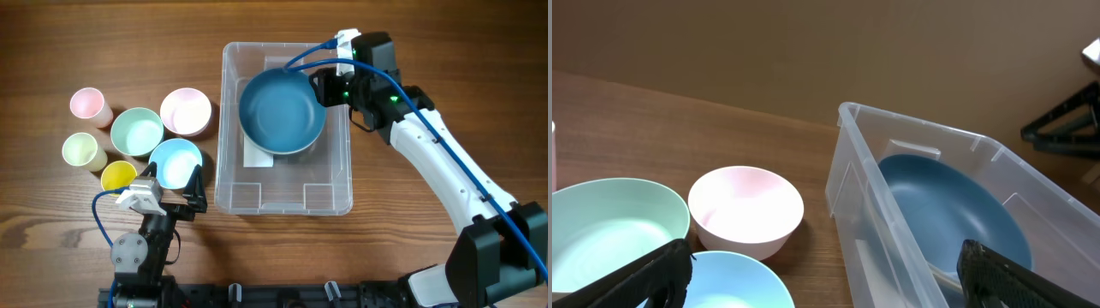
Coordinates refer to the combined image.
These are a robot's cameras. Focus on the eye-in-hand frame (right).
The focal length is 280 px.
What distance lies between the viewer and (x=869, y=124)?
40.2cm

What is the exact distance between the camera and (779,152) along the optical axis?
48.6 centimetres

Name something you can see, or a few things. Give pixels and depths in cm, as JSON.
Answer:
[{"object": "pink bowl", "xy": [744, 209], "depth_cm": 34.1}, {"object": "container", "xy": [869, 197], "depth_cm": 25.3}, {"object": "mint bowl", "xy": [611, 224], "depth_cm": 27.2}, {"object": "light blue bowl", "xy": [737, 282], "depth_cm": 23.9}]

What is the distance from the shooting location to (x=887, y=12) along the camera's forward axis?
0.53 m

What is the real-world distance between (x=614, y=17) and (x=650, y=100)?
149 millimetres

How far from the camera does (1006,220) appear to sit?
370 mm

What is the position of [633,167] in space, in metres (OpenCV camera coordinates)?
(-0.249, 0.016, 0.354)

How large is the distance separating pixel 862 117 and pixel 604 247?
323 millimetres

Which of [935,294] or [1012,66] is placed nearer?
[935,294]

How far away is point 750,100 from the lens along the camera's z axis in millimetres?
589

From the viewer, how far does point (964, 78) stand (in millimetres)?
632

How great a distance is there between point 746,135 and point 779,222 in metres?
0.23

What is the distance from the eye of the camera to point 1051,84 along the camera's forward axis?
0.67m

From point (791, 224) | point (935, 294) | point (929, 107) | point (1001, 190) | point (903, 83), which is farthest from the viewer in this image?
point (929, 107)

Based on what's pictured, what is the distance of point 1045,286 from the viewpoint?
0.06m

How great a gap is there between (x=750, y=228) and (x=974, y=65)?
0.59m

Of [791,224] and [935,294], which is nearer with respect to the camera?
[935,294]

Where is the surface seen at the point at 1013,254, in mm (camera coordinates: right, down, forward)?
(224, 120, 330)
